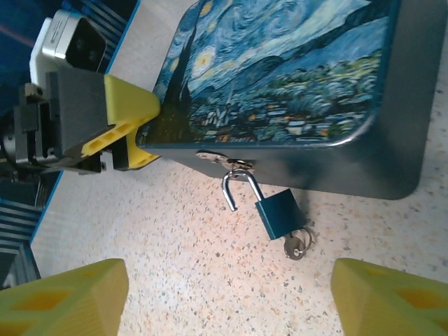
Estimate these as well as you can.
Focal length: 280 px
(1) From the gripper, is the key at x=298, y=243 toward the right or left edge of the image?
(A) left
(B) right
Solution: B
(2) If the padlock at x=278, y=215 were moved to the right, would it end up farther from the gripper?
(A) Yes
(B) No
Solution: A
